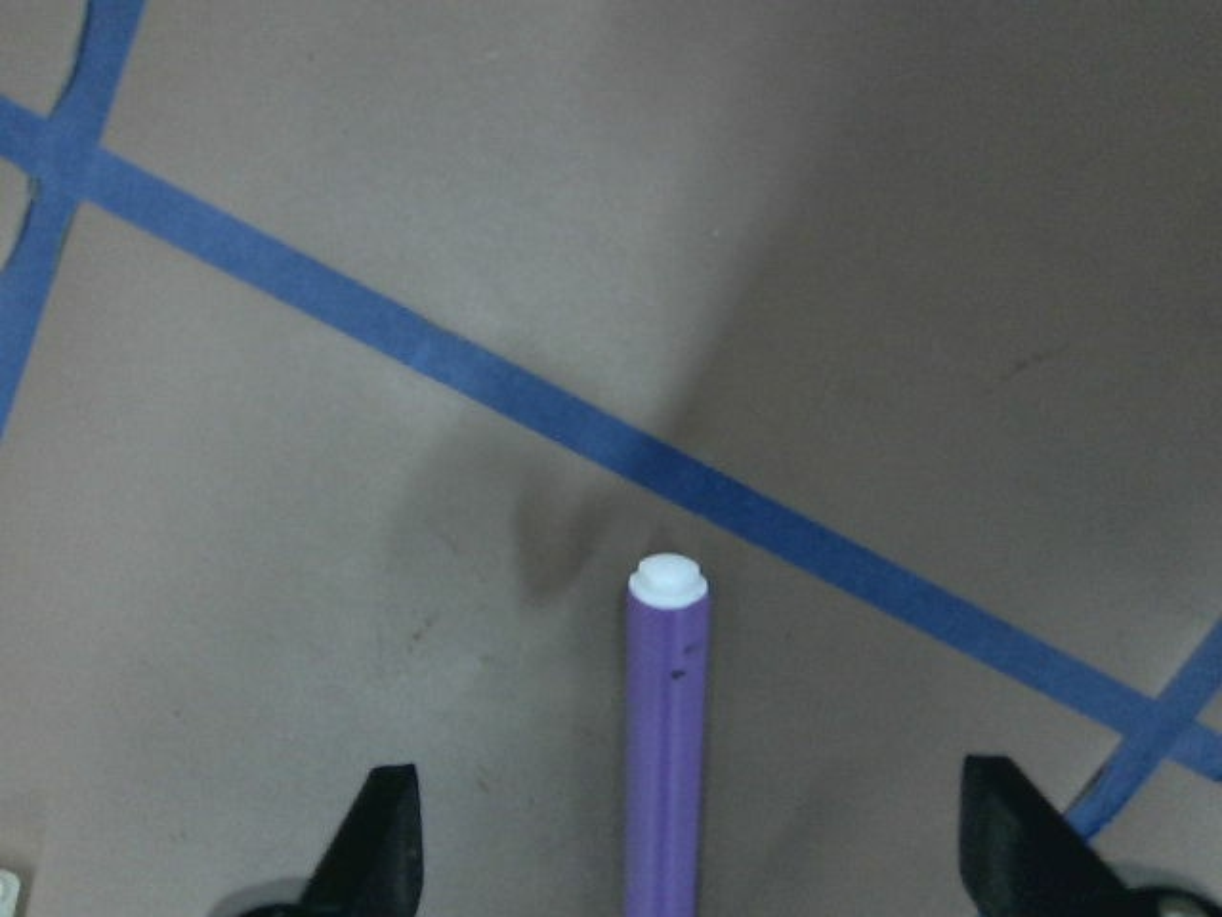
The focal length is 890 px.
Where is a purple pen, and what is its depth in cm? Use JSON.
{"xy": [669, 591], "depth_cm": 16.9}
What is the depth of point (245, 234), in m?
0.162
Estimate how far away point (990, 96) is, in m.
0.152
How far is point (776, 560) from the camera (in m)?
0.178
